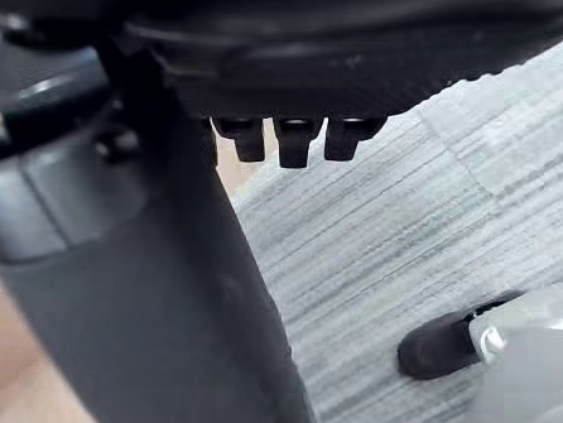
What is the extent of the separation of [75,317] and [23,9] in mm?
39

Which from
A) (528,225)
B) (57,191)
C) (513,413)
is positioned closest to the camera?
(57,191)

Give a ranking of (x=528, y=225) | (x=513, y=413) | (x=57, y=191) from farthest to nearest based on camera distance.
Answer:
(x=528, y=225) → (x=513, y=413) → (x=57, y=191)

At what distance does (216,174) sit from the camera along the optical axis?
0.060m

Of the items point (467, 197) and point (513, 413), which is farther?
point (467, 197)

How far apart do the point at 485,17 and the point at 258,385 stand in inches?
2.45

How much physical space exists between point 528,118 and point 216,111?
0.643 meters

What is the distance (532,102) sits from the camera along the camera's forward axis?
58.0 cm

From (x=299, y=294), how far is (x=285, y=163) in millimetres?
489

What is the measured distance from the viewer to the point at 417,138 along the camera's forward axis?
0.626 m

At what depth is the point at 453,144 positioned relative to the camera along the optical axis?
1.982ft

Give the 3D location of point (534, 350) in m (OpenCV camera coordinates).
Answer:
(0.170, 0.093, 0.261)

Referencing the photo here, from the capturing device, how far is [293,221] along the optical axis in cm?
66.4

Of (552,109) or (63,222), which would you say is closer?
(63,222)

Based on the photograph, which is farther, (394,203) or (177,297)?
(394,203)

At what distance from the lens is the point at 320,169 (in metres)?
0.672

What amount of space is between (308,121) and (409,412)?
0.537 metres

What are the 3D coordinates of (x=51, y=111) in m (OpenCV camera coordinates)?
(-0.029, -0.012, 0.047)

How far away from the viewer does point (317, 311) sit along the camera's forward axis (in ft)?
1.999

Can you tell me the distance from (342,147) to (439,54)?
9.1 cm

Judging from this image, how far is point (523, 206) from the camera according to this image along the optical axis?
54.8 centimetres

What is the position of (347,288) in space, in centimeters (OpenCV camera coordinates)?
(10.4, 12.1, 60.2)

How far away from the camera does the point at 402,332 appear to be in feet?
1.838
